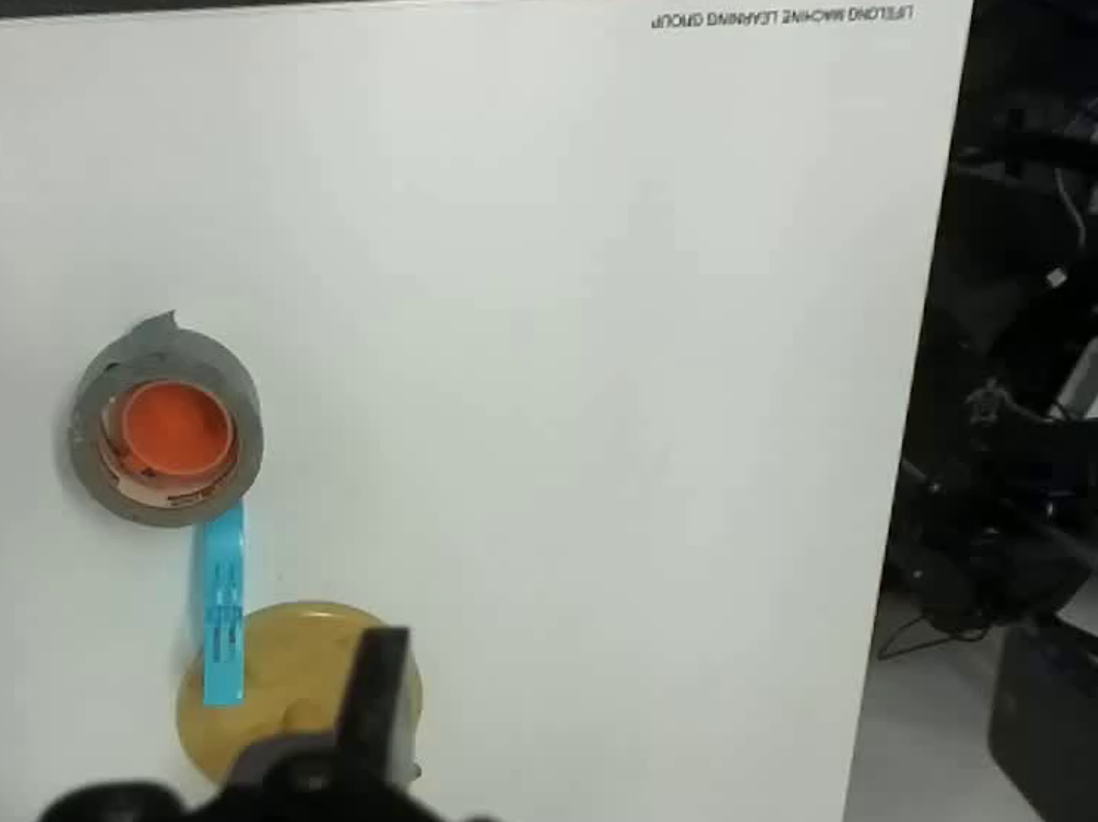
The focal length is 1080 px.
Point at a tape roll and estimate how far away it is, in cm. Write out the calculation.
Pixel: (162, 423)
Opposite edges: (118, 513), (218, 342)
Size in pixels = √((218 − 118)² + (513 − 342)²) = 198 px
Actual size ≈ 11.0 cm
Depth = focal length × actual size ÷ size in pixels = 1080 × 11.0 ÷ 198 = 60.0 cm
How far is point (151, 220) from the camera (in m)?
0.580
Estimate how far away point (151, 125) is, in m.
0.559
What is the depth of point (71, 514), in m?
0.647
